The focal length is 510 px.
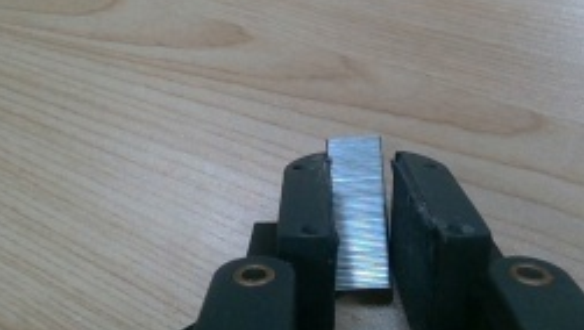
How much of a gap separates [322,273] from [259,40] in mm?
91

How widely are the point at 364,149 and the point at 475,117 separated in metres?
0.039

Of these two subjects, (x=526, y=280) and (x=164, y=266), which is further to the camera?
(x=164, y=266)

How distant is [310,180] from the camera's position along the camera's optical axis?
8.8 cm

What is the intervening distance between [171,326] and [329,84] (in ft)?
0.234

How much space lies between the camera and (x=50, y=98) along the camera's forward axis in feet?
0.498

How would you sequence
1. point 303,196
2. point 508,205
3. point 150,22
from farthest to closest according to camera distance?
point 150,22 > point 508,205 > point 303,196

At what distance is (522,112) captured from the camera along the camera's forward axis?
0.120 meters

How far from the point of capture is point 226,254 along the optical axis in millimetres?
116

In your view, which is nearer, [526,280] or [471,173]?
[526,280]

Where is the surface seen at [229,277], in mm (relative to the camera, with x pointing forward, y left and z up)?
(69, 8, -15)

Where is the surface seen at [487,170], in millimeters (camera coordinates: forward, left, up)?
(114, -45, -1)

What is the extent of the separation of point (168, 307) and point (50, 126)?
0.068 metres

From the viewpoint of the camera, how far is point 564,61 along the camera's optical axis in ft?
0.411

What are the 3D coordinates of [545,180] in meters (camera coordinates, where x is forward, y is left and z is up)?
(0.110, -0.057, -0.003)

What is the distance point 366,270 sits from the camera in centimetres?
8.8

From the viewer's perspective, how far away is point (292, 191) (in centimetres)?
8.5

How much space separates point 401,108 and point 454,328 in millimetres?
67

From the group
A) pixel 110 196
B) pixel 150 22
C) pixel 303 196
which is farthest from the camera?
pixel 150 22

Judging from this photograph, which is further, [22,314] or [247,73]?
[247,73]

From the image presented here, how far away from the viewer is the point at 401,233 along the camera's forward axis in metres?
0.087

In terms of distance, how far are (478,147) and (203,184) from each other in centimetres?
6.7

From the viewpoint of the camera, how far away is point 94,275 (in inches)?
4.73
